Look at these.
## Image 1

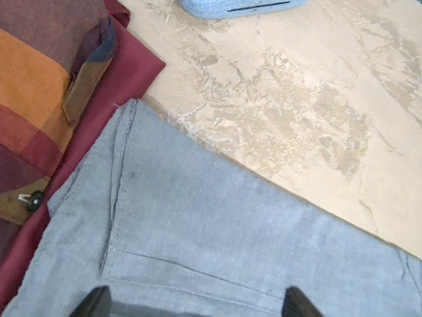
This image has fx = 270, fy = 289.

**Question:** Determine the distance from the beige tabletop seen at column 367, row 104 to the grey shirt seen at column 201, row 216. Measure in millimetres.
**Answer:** 233 mm

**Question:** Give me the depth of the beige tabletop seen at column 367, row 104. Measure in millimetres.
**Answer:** 314 mm

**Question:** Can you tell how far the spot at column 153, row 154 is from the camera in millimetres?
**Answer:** 198 mm

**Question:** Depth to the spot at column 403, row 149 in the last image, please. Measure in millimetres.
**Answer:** 315 mm

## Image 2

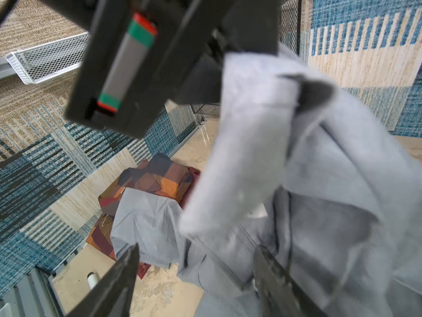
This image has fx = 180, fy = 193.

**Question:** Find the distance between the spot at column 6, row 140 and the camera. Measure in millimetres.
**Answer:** 348 mm

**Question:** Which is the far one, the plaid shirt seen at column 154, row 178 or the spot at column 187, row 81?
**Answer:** The plaid shirt seen at column 154, row 178

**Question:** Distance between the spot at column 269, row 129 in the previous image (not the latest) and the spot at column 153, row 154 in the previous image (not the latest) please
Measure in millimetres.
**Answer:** 121 mm

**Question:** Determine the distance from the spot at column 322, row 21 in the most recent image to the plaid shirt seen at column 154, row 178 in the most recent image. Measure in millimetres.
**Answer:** 555 mm

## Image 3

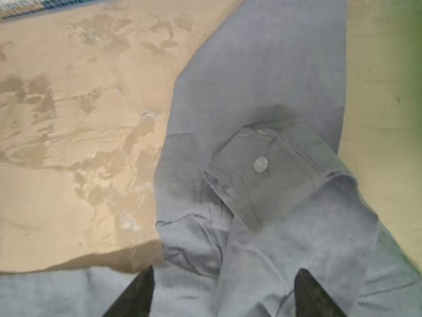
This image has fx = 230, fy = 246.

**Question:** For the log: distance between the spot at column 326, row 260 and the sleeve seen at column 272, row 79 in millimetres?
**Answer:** 158 mm

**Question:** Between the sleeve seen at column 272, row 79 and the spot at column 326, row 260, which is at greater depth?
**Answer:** The sleeve seen at column 272, row 79

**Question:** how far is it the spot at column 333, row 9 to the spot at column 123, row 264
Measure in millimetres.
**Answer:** 310 mm

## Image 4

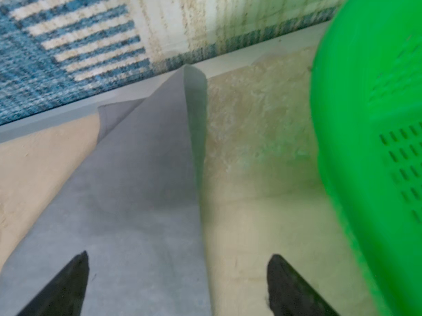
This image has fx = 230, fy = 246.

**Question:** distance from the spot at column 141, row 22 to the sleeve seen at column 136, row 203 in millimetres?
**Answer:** 126 mm

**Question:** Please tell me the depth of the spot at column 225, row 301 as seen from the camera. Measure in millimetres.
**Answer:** 159 mm

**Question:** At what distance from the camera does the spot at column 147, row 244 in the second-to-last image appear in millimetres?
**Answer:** 218 mm

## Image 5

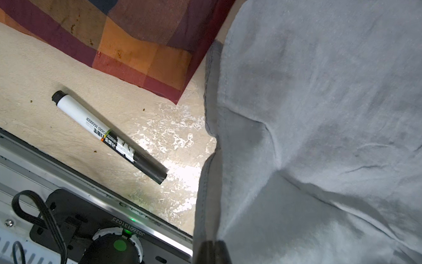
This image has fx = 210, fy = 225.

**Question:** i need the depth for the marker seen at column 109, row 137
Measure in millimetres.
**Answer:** 236 mm

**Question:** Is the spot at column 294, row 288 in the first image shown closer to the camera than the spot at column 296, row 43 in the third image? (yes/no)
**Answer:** Yes

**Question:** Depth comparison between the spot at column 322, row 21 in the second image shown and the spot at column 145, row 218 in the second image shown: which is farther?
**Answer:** The spot at column 322, row 21 in the second image shown

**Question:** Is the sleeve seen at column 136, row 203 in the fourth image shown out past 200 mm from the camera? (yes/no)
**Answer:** No

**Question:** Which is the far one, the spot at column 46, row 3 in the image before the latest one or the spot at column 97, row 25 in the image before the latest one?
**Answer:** The spot at column 97, row 25 in the image before the latest one

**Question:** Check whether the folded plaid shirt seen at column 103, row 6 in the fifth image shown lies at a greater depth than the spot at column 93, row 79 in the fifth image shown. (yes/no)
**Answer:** No

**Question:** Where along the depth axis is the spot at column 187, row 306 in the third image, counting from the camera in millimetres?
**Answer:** 200 mm

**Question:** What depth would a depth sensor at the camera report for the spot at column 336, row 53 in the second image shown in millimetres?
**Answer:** 476 mm

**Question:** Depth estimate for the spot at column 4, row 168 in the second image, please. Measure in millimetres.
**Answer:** 353 mm

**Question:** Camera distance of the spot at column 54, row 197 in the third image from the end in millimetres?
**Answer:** 244 mm

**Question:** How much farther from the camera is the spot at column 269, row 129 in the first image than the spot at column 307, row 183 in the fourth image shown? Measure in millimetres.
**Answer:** 89 mm

